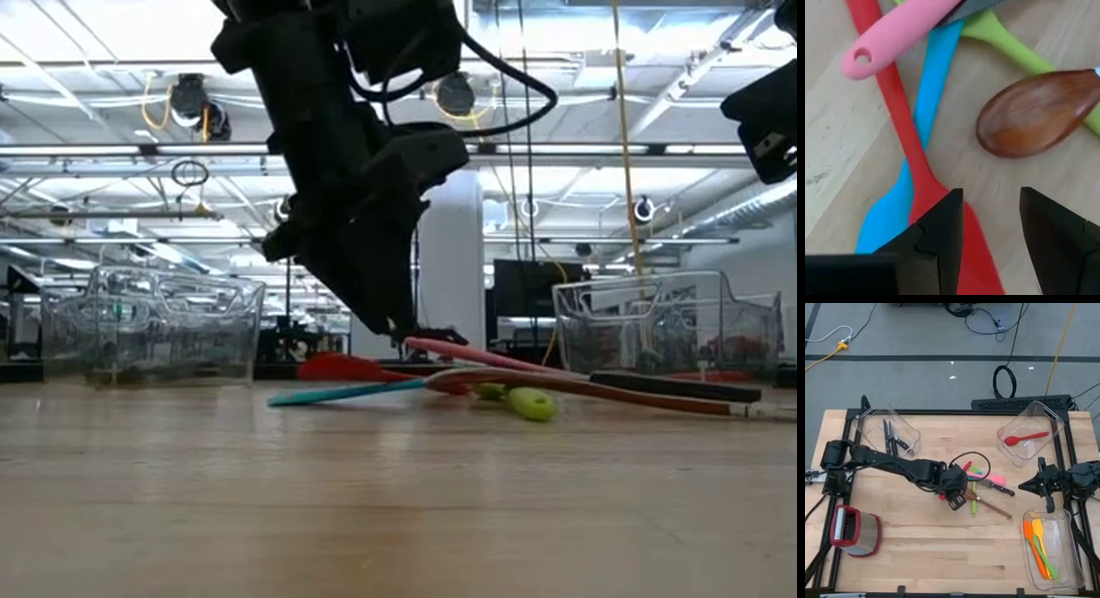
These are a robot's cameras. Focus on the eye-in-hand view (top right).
how far do my fingers have to go to hit the wooden spoon at [1045, 115], each way
(Unit: mm) Answer in JSON. Count left and down and forward as positive. -> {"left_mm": -31, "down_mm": -25, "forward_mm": 39}
How much lateral travel brings the tool tip in line with the blue spatula at [909, 184]? (Unit: mm) Answer in JSON. Count left as positive. -> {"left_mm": 41}
Distance from the jaw tips to the blue spatula at [909, 184] along the approach axis? (Unit: mm) Answer in JSON. -> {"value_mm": 33}
